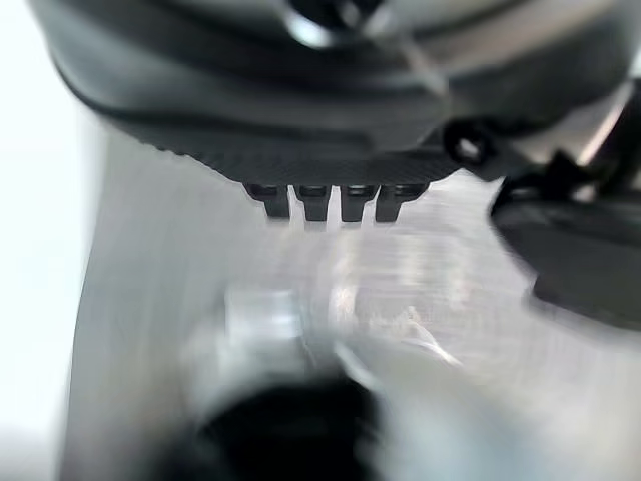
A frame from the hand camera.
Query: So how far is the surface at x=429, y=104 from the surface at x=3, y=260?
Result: ~50.4 centimetres
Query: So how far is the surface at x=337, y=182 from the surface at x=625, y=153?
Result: ~6.2 centimetres
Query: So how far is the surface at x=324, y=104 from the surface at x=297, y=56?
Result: ~0.7 centimetres
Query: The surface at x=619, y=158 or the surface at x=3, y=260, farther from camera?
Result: The surface at x=3, y=260
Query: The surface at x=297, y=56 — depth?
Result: ~4.0 centimetres
